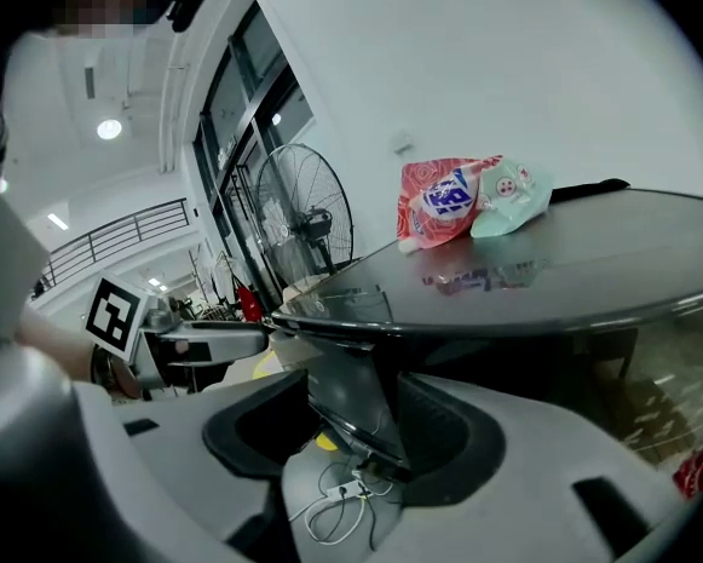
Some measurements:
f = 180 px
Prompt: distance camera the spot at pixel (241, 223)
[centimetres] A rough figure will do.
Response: 271

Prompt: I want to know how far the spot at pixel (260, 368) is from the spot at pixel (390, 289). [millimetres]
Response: 770

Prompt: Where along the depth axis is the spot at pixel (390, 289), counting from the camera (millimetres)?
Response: 143

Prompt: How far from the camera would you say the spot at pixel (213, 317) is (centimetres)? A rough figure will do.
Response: 264

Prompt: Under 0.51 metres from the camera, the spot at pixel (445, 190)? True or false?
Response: true

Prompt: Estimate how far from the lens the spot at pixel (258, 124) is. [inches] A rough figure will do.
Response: 59

